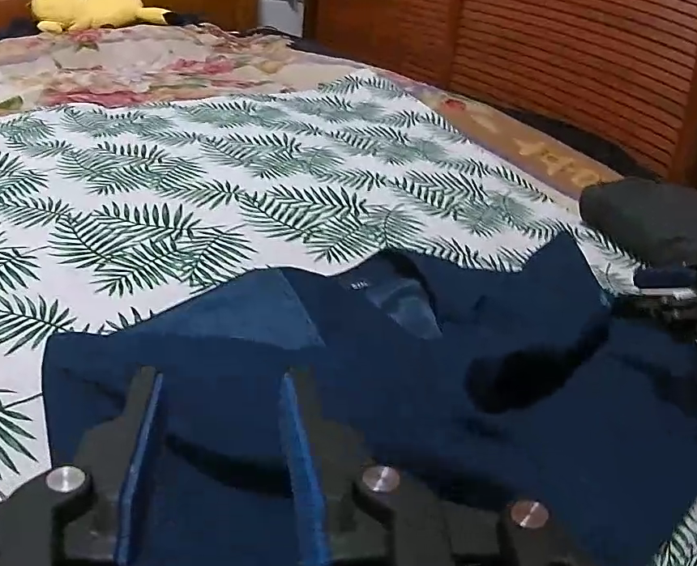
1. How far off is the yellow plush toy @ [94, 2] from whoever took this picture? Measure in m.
About 1.30 m.
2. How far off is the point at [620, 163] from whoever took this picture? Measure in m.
About 0.81 m.
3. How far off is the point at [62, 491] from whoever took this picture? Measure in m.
About 0.07 m.
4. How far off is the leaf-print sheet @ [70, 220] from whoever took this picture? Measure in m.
About 0.46 m.
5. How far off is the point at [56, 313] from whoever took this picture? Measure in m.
About 0.35 m.
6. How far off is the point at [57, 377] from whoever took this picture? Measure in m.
About 0.27 m.
